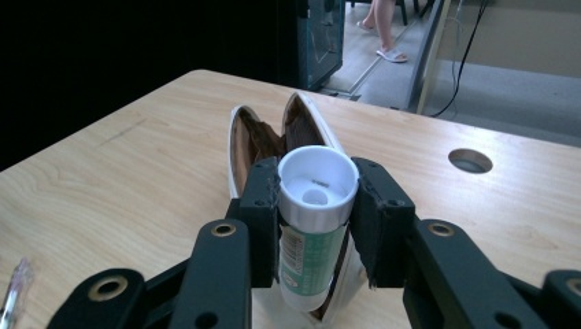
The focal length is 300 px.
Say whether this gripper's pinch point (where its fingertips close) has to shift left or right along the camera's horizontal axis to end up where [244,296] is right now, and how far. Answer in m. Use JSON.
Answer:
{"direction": "left", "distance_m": 0.017}

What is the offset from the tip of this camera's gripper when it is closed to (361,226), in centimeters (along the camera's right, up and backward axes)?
(1.2, -1.2, 2.6)

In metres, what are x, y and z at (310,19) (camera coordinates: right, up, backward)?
(0.105, 0.740, -1.522)

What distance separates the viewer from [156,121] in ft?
1.609

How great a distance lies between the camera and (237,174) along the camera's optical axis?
221 mm

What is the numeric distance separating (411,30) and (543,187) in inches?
110.09

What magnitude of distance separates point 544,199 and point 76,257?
1.608 feet

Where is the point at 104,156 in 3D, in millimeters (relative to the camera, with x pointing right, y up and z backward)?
(-264, 10, -422)

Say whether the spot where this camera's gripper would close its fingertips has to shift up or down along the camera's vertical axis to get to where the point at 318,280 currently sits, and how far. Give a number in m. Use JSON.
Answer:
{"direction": "down", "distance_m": 0.040}

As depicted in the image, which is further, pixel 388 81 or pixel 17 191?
pixel 388 81

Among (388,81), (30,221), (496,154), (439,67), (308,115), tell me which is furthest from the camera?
(388,81)

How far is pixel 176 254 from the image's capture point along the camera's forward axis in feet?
0.959

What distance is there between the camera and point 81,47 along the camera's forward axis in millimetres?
730

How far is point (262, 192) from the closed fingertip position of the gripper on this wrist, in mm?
36

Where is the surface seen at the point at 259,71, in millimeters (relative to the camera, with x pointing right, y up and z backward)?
(-139, 425, -1372)

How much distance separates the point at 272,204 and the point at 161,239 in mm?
273

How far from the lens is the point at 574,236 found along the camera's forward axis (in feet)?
0.919

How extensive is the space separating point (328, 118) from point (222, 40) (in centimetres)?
83.4

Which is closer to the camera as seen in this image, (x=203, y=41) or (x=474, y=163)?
(x=474, y=163)

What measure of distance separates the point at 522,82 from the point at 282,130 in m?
2.052

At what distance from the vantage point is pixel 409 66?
2121 millimetres

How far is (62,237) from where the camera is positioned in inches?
12.43

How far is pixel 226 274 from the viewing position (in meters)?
0.056

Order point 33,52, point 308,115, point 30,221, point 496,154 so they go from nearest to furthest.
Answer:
point 308,115 < point 30,221 < point 496,154 < point 33,52

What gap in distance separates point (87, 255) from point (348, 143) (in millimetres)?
331

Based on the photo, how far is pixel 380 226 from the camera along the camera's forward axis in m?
0.075
